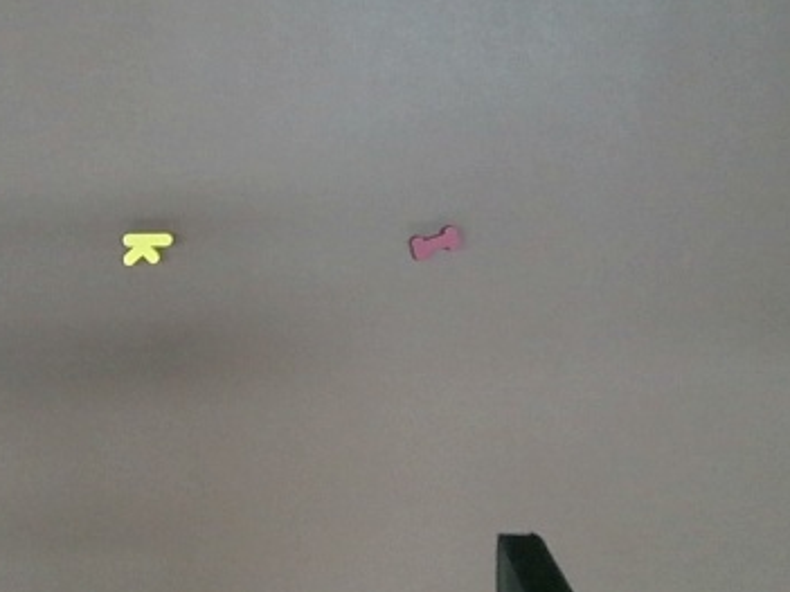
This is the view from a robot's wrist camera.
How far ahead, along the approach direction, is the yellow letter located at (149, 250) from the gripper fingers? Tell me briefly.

I'd say 432mm.

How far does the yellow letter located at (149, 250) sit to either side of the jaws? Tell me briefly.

My estimate is 87mm to the left.

